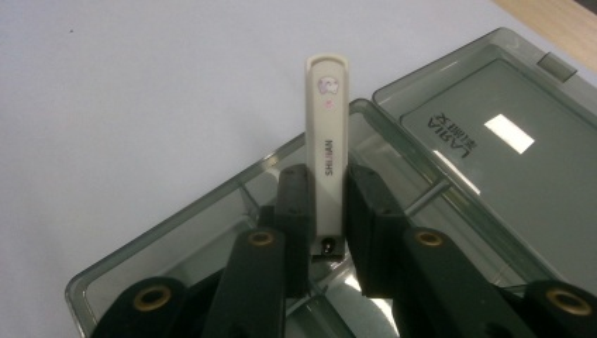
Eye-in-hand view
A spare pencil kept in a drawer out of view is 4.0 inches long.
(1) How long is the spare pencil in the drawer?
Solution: 4.0 inches
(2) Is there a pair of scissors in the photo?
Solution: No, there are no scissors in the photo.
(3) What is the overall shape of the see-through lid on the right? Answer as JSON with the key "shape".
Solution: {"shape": "rectangular"}
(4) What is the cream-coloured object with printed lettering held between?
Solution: The black gripper fingers
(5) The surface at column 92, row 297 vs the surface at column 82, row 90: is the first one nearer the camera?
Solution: yes
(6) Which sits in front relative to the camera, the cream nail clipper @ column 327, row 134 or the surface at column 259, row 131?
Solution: the cream nail clipper @ column 327, row 134
